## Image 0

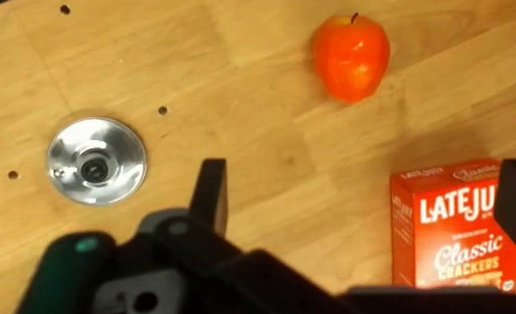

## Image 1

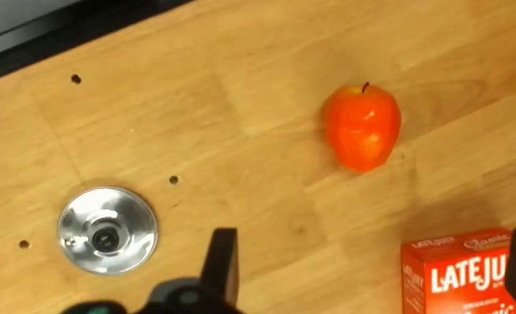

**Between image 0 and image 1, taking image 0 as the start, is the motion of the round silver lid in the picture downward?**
yes

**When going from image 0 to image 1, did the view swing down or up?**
up

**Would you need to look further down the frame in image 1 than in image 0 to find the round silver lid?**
yes

